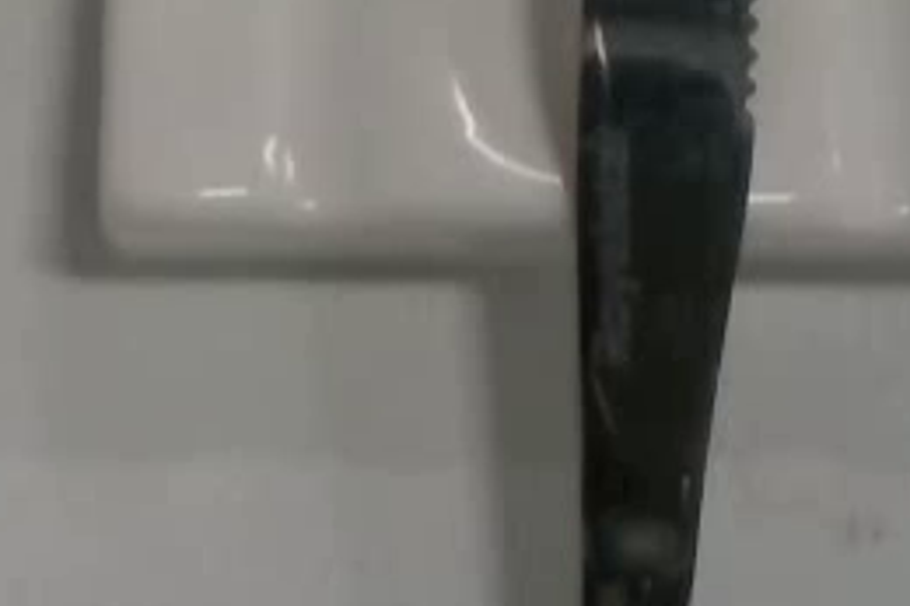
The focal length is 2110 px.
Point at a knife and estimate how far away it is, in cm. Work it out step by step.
Pixel: (652, 317)
Endpoints: (579, 264), (737, 271)
Apparent size = sqrt((737 - 579)**2 + (271 - 264)**2) = 158 px
True size ~ 1.7 cm
Depth = focal length * true size / apparent size = 2110 * 1.7 / 158 = 22.7 cm
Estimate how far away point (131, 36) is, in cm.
22.3
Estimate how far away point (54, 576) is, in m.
0.233
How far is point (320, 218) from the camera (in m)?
0.222
